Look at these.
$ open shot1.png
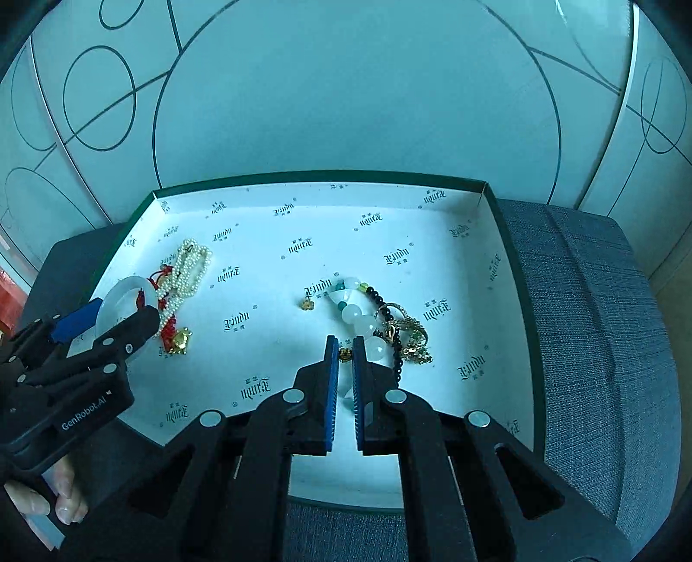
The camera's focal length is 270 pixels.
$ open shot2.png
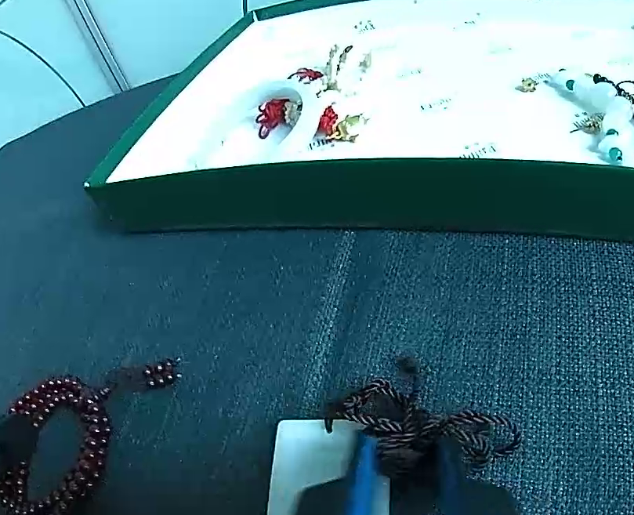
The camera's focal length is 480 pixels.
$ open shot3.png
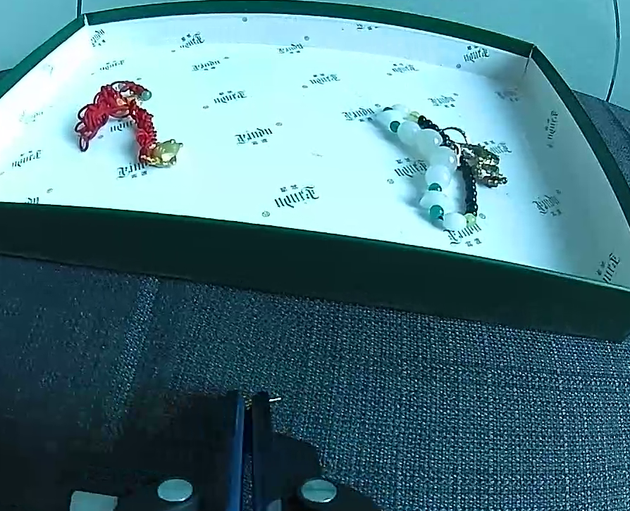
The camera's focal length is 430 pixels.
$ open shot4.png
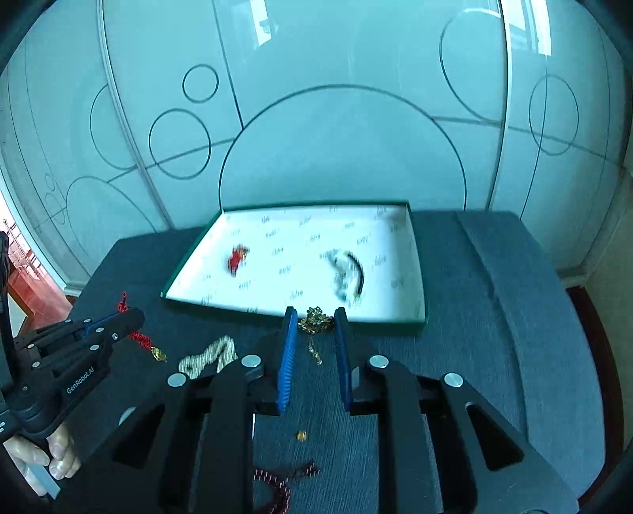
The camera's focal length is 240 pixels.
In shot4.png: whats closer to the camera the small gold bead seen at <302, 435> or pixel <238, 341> the small gold bead seen at <302, 435>
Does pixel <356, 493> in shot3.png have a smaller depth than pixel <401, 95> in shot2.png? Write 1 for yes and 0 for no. 1
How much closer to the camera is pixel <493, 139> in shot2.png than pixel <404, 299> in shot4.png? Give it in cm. 6.7 centimeters
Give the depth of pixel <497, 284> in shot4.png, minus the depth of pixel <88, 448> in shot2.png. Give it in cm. 9.9 centimeters
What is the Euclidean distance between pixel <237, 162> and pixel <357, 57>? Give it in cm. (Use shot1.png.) 16.0 centimeters
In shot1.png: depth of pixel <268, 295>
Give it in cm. 17.3 centimeters
